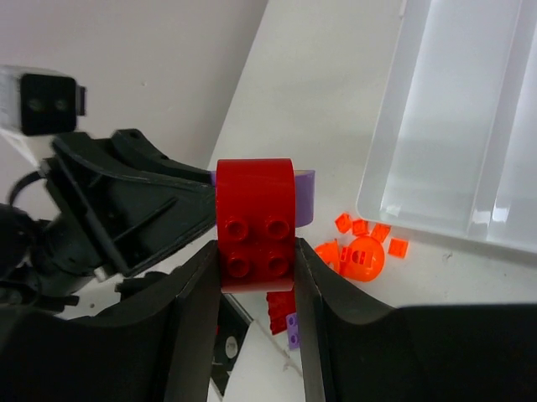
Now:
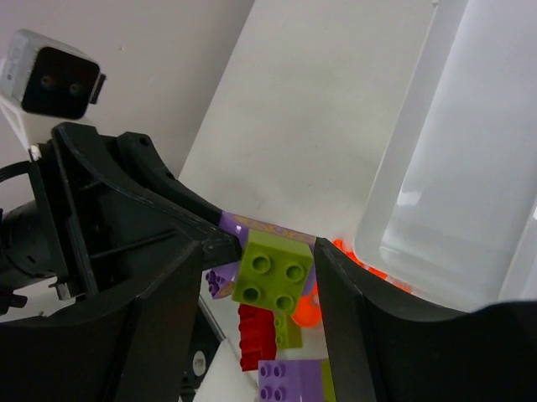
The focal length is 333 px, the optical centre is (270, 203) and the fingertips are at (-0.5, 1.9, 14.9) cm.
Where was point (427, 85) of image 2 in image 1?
[403, 78]
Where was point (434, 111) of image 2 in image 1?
[411, 98]
